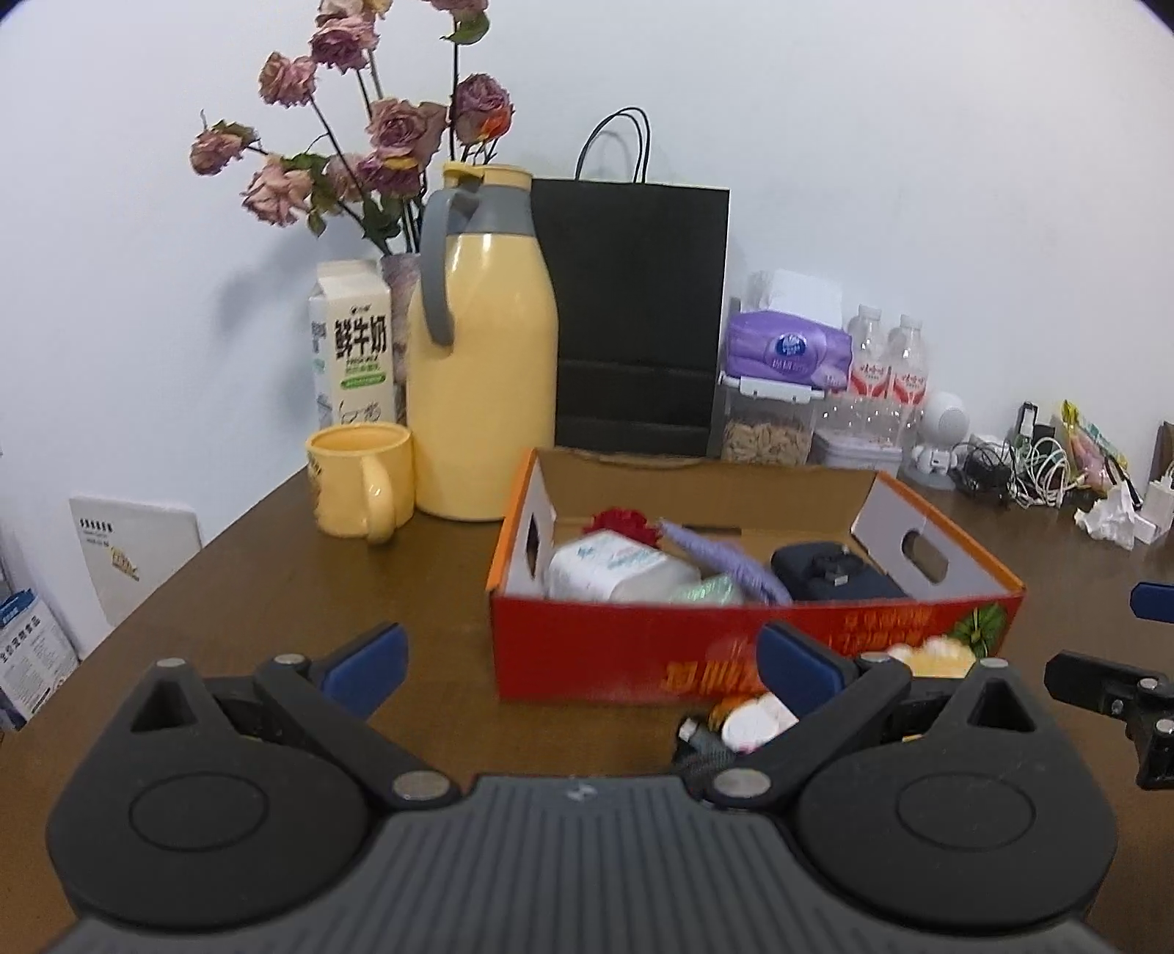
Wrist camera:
Estimate the camera's range to the cardboard box at column 552, row 650.
Answer:
roughly 258 millimetres
Can I get the width of the yellow thermos jug?
Answer:
roughly 129 millimetres
Determine whether the yellow mug or the black paper bag is closer to the camera.
Answer:
the yellow mug
Which is further off, the yellow thermos jug or the milk carton at column 352, row 299?
Answer:
the milk carton
